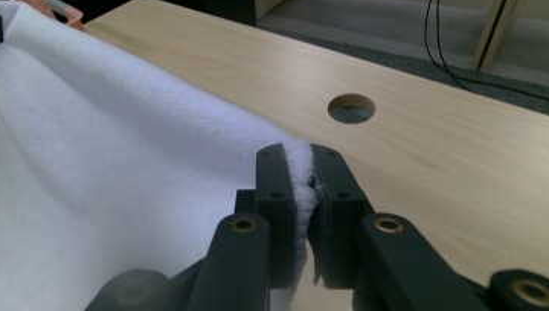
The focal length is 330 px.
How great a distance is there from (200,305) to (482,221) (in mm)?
263

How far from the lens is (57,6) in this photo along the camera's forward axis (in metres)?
0.470

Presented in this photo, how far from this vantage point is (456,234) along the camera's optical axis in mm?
247

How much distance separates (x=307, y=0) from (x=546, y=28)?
1.148 meters

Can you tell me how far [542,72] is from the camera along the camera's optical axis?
1.268 m

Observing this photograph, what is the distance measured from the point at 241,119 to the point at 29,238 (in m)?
0.227

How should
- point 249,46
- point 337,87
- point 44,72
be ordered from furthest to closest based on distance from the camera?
point 249,46, point 337,87, point 44,72

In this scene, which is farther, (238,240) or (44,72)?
(44,72)

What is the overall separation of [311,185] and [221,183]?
8.0cm

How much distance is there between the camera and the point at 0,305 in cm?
24.7

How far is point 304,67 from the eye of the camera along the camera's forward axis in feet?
1.366

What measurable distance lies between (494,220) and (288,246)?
0.236m

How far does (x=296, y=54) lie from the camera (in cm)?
44.0

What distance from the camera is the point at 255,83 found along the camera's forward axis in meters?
0.409

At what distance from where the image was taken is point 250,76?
419mm

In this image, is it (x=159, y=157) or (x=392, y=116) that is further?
(x=392, y=116)

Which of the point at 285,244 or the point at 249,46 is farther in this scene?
the point at 249,46

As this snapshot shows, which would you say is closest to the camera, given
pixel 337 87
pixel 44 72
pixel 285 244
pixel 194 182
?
pixel 285 244

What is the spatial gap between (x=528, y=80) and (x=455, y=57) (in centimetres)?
27.0

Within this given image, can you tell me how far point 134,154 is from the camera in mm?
195

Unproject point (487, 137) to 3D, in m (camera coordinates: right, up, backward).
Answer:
(0.193, 0.016, -0.303)

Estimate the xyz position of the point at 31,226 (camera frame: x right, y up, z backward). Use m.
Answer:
(-0.199, -0.058, -0.265)

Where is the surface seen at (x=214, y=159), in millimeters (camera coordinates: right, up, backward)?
(-30, -2, -167)
